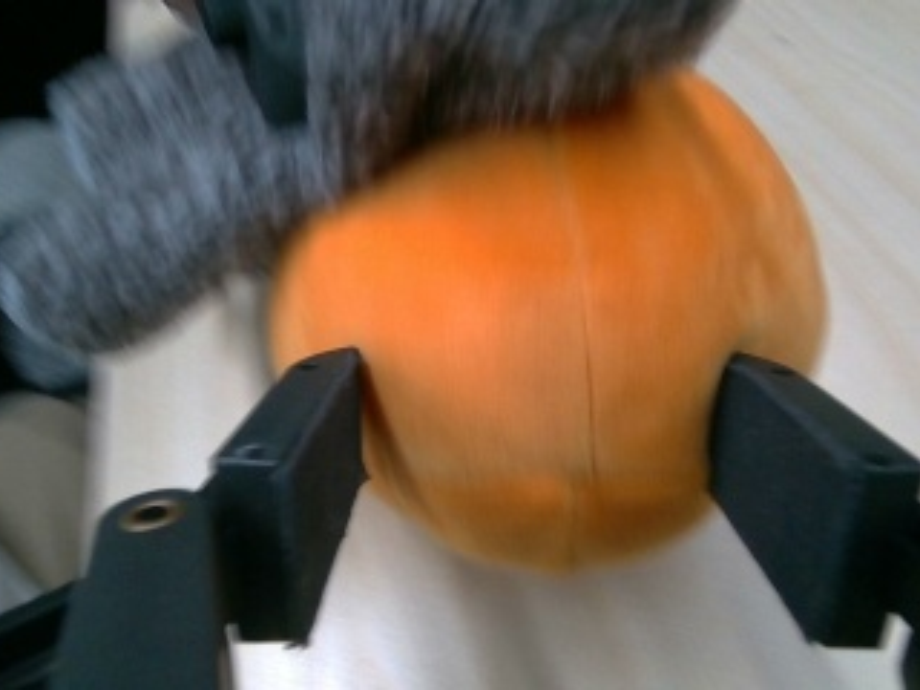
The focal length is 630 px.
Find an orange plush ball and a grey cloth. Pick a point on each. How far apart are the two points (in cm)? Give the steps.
Orange plush ball: at (547, 277), depth ≈ 8.5 cm
Grey cloth: at (429, 70), depth ≈ 9.6 cm
Offset across the image ≈ 3.7 cm
Depth offset = 9.6 - 8.5 = 1.1 cm
Straight-line distance = √(offset across the image² + depth offset²) = √(3.7² + 1.1²) = 3.9 cm
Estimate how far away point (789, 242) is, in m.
0.098
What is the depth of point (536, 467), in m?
0.105
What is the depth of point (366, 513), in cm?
18.4
